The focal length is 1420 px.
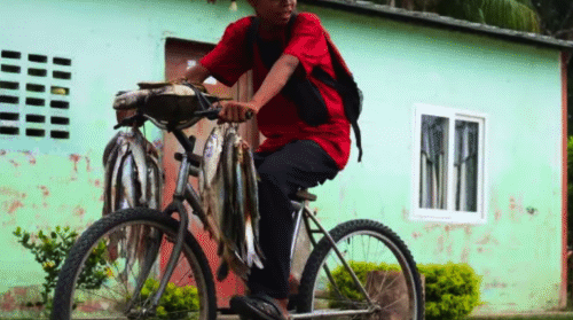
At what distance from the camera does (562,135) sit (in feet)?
57.9

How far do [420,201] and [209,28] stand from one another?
345 cm

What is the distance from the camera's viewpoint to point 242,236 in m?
5.63

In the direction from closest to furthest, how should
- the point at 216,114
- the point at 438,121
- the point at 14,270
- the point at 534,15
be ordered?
the point at 216,114 < the point at 14,270 < the point at 438,121 < the point at 534,15

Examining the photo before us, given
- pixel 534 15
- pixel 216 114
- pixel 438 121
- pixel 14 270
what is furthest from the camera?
pixel 534 15

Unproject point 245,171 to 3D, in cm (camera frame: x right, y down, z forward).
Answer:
(-16, 5, 563)

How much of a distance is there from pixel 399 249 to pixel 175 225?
4.83 ft

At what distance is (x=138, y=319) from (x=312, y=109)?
1.21 meters

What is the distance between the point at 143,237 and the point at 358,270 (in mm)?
1345

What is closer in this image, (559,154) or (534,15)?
(559,154)

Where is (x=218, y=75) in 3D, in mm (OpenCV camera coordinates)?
(-293, -365, 6117)

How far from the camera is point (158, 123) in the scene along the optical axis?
553 cm

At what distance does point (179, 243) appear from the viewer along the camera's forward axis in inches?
216

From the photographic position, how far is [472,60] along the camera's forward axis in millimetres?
16749

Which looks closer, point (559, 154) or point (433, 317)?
point (433, 317)

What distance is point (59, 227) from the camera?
41.4 feet

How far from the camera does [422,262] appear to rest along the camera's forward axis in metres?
15.9

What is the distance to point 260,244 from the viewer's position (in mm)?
5816

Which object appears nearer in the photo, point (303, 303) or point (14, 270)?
point (303, 303)

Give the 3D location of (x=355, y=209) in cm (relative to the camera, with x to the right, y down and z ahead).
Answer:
(75, 53, 1528)

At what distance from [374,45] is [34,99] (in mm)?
4240

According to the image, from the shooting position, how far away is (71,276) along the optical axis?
504cm

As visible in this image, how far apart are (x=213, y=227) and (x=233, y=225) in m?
0.10
